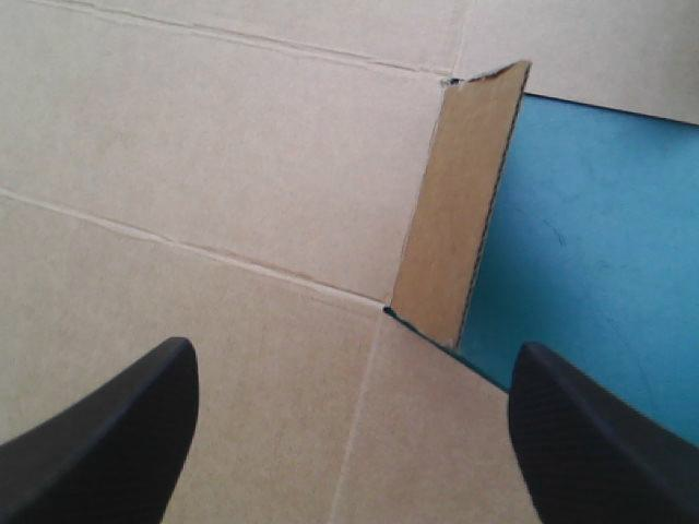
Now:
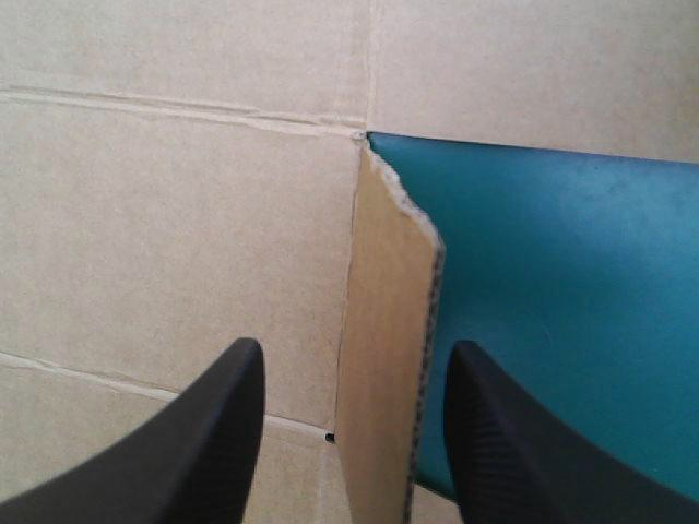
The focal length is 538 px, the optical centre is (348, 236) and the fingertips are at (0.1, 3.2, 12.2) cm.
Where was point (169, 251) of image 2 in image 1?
[287, 156]
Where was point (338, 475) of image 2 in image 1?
[388, 341]
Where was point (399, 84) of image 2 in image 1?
[480, 47]
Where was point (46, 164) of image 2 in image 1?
[207, 83]
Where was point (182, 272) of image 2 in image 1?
[294, 173]
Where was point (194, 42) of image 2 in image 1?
[339, 7]
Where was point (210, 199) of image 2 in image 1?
[326, 119]
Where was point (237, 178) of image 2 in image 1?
[350, 105]
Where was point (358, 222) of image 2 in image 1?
[439, 135]
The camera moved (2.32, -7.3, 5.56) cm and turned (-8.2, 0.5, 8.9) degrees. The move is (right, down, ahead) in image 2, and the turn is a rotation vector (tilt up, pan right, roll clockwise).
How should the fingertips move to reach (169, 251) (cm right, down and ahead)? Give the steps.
Match in image 1: (287, 156)
Lens distortion: small
With the camera's turn undone = (287, 156) rotated by (8.2, -0.5, -8.9) degrees = (262, 86)
Shift in y = 86 - 251 = -165 px
Pixels from centre = 86 - 236 = -150 px
Depth = (focal length * move down - pixels from centre * move ahead) / shift = (538 * (-7.3) - (-150) * 5.56) / (-165) = (-3927.4 - (-834)) / (-165) = -3093.4 / (-165) = 18.7 cm
Right of the camera = (x - centre x) * depth / focal length = (169 - 348) * 18.7 / 538 = -6.2 cm
Down from the camera = (y - centre y) * depth / focal length = (251 - 236) * 18.7 / 538 = 0.5 cm
From the fingertips = (right, down, depth) - fingertips = (-6.2, 0.5, 18.7) - (0.1, 3.2, 12.2) = (-6.3, -2.7, 6.5) cm
If I closed now, would that point be between the fingertips? no
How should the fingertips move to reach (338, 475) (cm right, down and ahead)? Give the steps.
Match in image 1: (388, 341)
Lens distortion: small
With the camera's turn undone = (388, 341) rotated by (8.2, -0.5, -8.9) degrees = (392, 256)
Shift in y = 256 - 475 = -219 px
Pixels from centre = 256 - 236 = 20 px
Depth = (focal length * move down - pixels from centre * move ahead) / shift = (538 * (-7.3) - 20 * 5.56) / (-219) = (-3927.4 - 111.2) / (-219) = -4038.6 / (-219) = 18.4 cm
Right of the camera = (x - centre x) * depth / focal length = (338 - 348) * 18.4 / 538 = -0.3 cm
Down from the camera = (y - centre y) * depth / focal length = (475 - 236) * 18.4 / 538 = 8.2 cm
From the fingertips = (right, down, depth) - fingertips = (-0.3, 8.2, 18.4) - (0.1, 3.2, 12.2) = (-0.4, 5.0, 6.2) cm
If I closed now, would that point be between the fingertips? no
